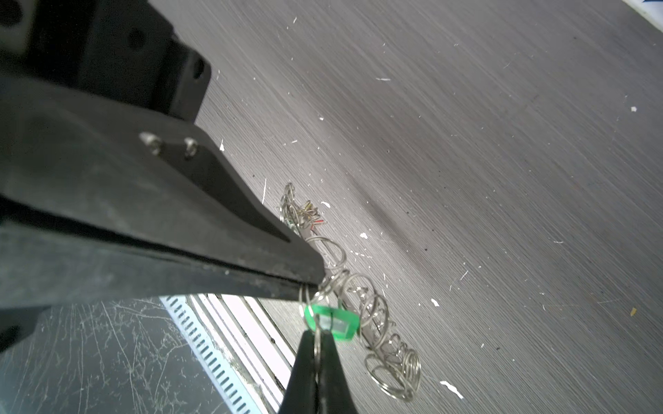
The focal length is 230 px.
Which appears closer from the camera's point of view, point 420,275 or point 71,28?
point 71,28

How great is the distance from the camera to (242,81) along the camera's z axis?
41.0 cm

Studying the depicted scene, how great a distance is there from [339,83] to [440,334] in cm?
40.0

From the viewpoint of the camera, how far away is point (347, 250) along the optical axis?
364 millimetres

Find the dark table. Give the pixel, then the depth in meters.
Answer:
(502, 179), 0.347 meters

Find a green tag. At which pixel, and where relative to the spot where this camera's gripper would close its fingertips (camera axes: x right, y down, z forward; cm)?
(337,324), offset (0.9, -0.7, -0.1)

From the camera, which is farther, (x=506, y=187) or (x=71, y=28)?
(x=506, y=187)

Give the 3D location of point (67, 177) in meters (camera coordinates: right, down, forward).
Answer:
(-0.055, -0.007, 0.051)

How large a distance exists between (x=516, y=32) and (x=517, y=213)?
0.265 metres

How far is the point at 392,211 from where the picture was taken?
0.362m

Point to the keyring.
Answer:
(362, 315)

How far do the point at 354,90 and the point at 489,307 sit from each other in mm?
372

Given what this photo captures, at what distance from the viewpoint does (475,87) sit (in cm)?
36.3

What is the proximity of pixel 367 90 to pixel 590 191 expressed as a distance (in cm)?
35.1

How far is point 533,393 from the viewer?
1.045 ft

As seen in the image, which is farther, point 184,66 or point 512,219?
point 512,219

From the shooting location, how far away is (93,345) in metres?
0.395

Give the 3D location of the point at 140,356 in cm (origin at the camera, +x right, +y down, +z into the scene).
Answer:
(-29.2, 22.7, 38.3)

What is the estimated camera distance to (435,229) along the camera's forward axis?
1.154 ft

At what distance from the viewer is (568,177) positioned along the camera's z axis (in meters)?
0.337
